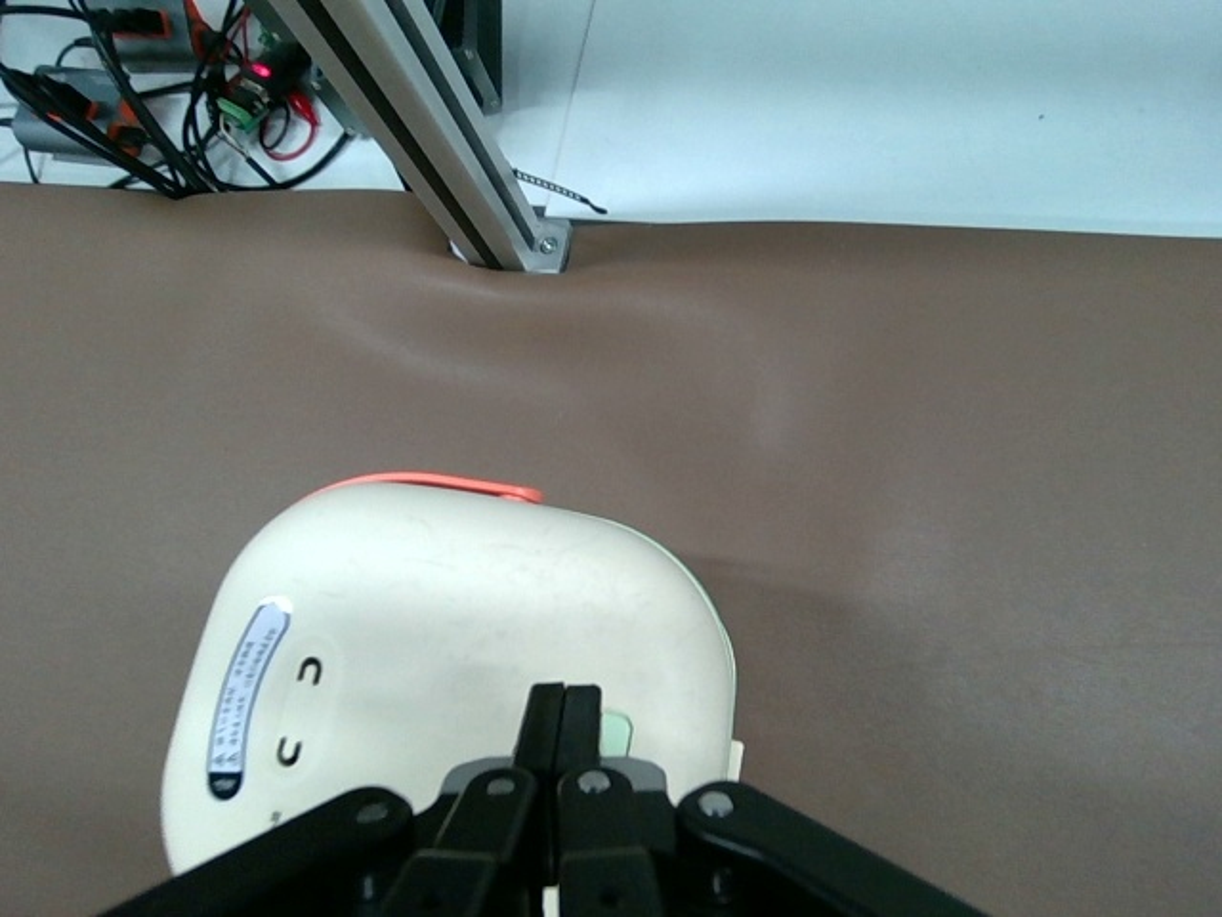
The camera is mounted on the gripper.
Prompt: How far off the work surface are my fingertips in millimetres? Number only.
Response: 252

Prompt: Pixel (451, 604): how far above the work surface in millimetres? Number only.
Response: 185

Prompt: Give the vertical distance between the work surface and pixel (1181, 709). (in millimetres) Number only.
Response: 0

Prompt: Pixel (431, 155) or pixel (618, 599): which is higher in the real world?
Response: pixel (618, 599)

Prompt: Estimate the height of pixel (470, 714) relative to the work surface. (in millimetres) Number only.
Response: 184

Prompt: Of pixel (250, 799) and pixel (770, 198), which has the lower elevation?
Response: pixel (770, 198)

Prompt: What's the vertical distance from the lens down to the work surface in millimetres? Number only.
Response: 411

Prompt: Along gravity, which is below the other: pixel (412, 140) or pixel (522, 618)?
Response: pixel (412, 140)

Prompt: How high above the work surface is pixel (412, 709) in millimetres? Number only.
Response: 185

